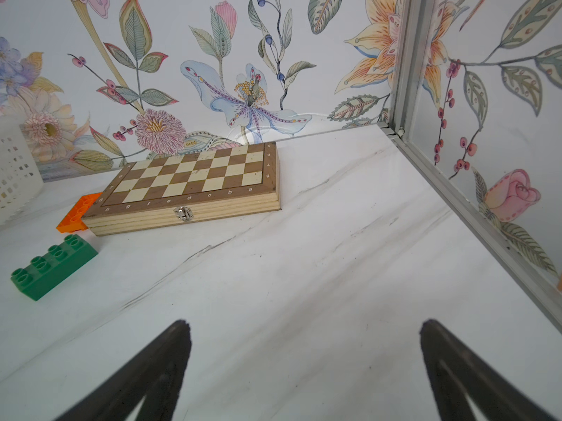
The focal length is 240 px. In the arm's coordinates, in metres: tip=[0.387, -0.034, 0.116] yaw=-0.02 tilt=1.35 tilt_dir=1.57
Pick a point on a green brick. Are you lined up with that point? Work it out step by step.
Green brick: at (54, 266)
Spot straight below the gripper: (315, 405)
Offset right in the image ≈ -0.273 m
Offset up in the image ≈ 0.115 m
Image right, in the arm's axes = (cos(yaw), sin(yaw)) = (cos(-0.02), sin(-0.02)) = (1.000, -0.020)
Image up, in the arm's axes = (-sin(yaw), cos(yaw)) = (0.020, 1.000)
Move = offset right × image right + offset up × image up = -0.273 × (1.000, -0.020) + 0.115 × (0.020, 1.000) = (-0.271, 0.120) m
New position = tip + move = (0.387, -0.034) + (-0.271, 0.120) = (0.116, 0.086) m
Distance to move = √((-0.271)² + 0.120²) = 0.296 m
Lined up (within 0.02 m)? 0.296 ≥ 0.02, so no
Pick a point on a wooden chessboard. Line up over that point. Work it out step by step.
Wooden chessboard: at (193, 178)
Spot straight below the gripper: (315, 405)
Offset right in the image ≈ -0.154 m
Offset up in the image ≈ 0.229 m
Image right, in the arm's axes = (cos(yaw), sin(yaw)) = (cos(-0.02), sin(-0.02)) = (1.000, -0.020)
Image up, in the arm's axes = (-sin(yaw), cos(yaw)) = (0.020, 1.000)
Move = offset right × image right + offset up × image up = -0.154 × (1.000, -0.020) + 0.229 × (0.020, 1.000) = (-0.149, 0.232) m
New position = tip + move = (0.387, -0.034) + (-0.149, 0.232) = (0.238, 0.198) m
Distance to move = √((-0.149)² + 0.232²) = 0.276 m
Lined up already (within 0.02 m)? 0.276 ≥ 0.02, so no
